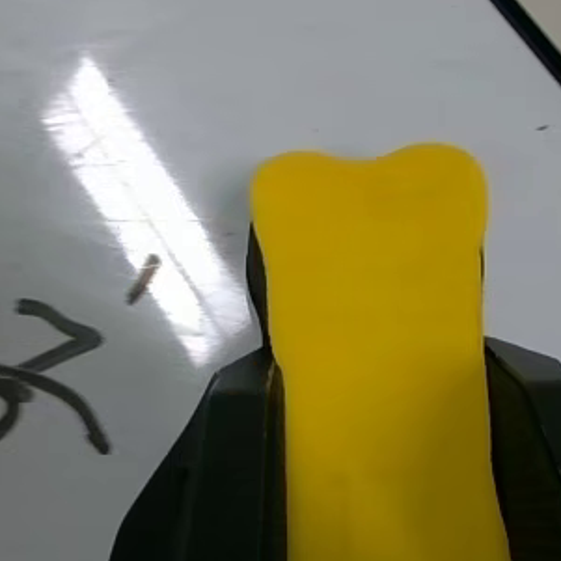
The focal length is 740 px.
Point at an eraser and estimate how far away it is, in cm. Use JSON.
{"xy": [377, 420], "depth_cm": 8.4}
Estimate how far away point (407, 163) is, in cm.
9.4
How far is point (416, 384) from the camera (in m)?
0.09
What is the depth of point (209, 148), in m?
0.12
